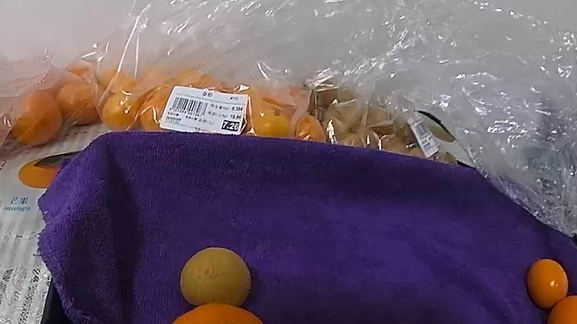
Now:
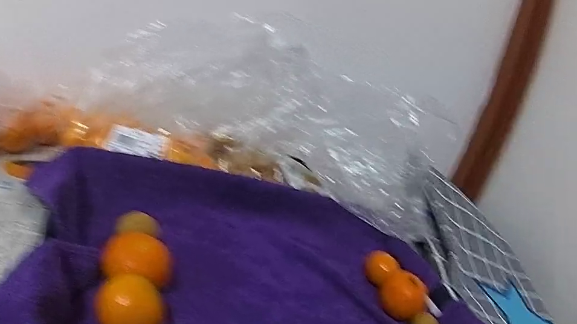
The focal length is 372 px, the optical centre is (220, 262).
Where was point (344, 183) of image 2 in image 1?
[488, 148]
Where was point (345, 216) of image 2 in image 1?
[498, 199]
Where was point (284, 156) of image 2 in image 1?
[411, 111]
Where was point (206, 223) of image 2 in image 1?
[320, 230]
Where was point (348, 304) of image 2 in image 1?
out of view
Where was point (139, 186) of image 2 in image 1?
[214, 182]
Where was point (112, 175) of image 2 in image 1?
[169, 172]
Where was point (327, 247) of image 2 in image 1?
[479, 247]
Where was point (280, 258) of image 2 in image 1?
[428, 280]
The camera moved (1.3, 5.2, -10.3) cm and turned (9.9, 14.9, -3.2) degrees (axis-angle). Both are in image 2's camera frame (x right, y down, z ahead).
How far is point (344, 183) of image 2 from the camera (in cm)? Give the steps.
Match in image 1: (488, 148)
Lens distortion: too large to triangulate
Depth ≈ 39.1 cm
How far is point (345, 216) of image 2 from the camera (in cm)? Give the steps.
Match in image 1: (498, 199)
Lens distortion: too large to triangulate
Depth ≈ 36.4 cm
